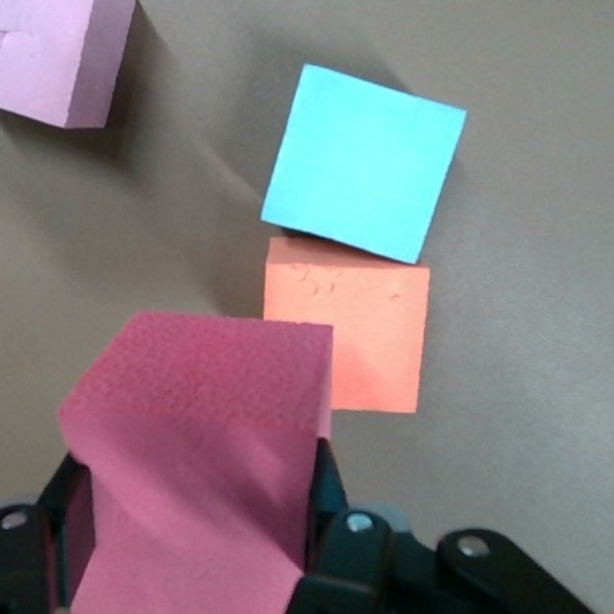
**Would a 10cm slot accommodate the blue block at (366, 152) widthwise? Answer in JSON.**
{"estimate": true}

